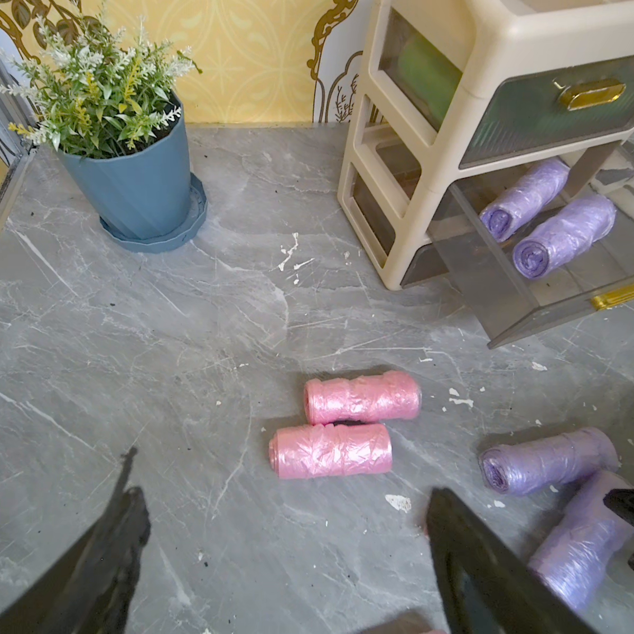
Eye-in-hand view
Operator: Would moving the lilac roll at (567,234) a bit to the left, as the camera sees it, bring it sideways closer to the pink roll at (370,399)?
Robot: yes
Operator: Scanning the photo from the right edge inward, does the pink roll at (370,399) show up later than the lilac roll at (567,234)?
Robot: yes
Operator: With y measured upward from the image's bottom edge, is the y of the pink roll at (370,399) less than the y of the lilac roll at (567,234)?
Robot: yes
